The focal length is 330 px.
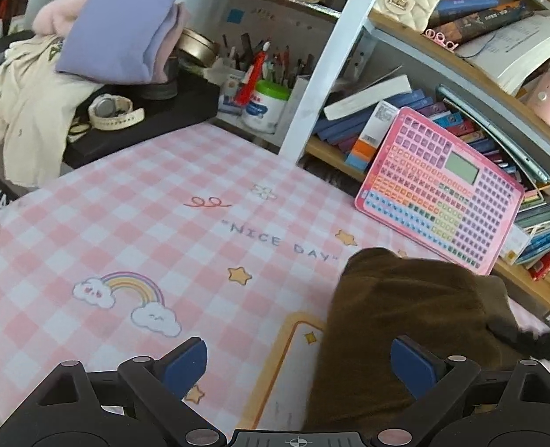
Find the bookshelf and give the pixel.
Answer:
[497, 104]

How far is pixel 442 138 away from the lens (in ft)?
1.746

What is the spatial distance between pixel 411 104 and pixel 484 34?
0.715 ft

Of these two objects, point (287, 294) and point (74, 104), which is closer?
point (287, 294)

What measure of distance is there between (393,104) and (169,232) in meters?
0.477

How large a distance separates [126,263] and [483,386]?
0.296m

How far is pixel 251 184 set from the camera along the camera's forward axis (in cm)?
49.6

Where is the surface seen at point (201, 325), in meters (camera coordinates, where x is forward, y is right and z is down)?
(0.266, -0.064, 0.086)

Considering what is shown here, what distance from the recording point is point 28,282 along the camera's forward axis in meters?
0.226

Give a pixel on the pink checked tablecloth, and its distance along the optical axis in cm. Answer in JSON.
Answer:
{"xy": [123, 231], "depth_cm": 32.0}

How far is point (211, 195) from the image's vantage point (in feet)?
1.422

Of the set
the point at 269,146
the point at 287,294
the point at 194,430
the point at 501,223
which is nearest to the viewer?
the point at 194,430

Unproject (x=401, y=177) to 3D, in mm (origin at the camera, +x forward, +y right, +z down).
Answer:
(544, 218, -84)

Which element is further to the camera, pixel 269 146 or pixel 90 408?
pixel 269 146

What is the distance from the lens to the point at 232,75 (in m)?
0.732

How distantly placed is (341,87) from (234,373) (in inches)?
21.26

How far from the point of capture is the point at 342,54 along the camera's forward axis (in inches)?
19.73

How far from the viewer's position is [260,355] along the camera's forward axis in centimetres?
26.3

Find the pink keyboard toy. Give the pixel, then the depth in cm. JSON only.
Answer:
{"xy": [440, 192], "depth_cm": 54.0}

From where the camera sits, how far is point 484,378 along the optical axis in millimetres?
75
